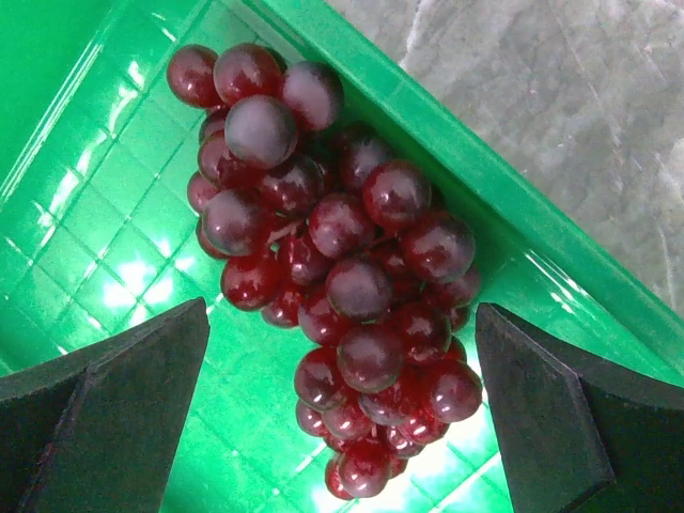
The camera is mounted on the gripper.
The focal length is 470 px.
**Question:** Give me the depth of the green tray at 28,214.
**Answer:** Roughly 23.0 cm.

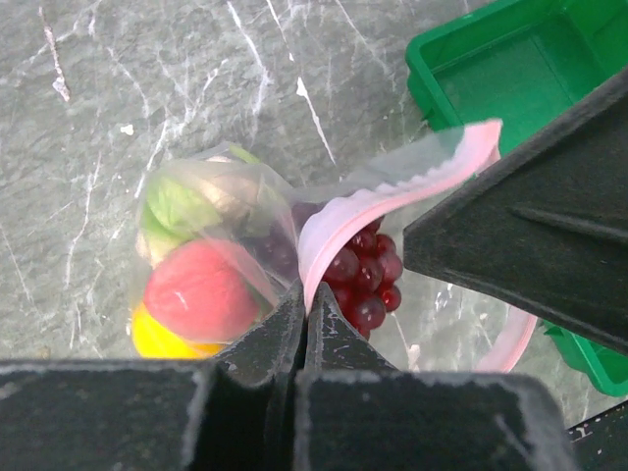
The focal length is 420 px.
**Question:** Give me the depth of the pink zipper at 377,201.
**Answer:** Roughly 13.8 cm.

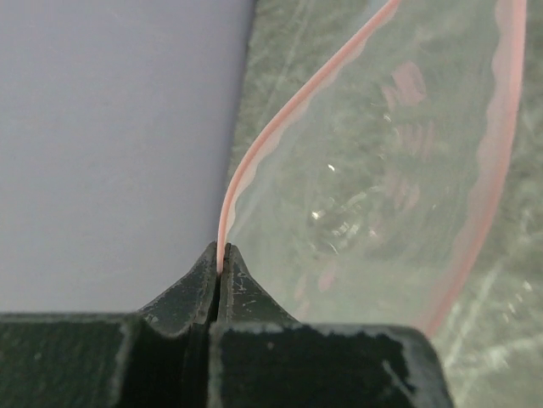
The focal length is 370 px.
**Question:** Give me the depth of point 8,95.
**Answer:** Roughly 39.1 cm.

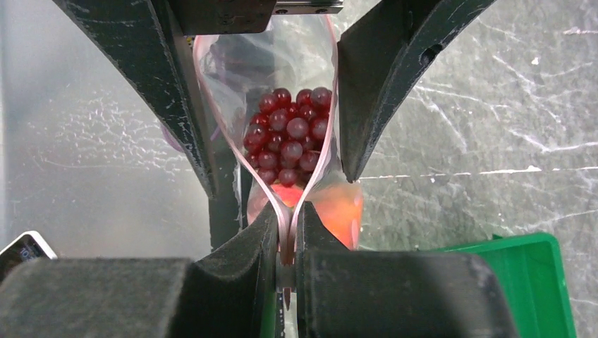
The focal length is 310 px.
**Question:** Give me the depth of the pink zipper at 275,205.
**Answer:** Roughly 12.8 cm.

